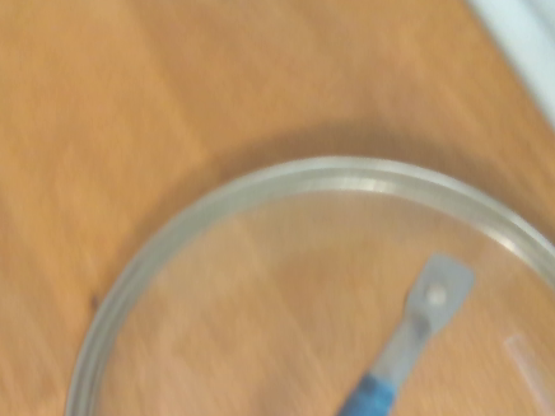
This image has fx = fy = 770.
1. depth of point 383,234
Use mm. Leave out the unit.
248
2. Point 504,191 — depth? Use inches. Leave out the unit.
10.0
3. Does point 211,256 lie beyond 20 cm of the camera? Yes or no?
yes
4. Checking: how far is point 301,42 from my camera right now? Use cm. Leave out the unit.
27.3
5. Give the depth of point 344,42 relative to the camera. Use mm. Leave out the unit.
272
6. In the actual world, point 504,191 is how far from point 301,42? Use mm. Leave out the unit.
85
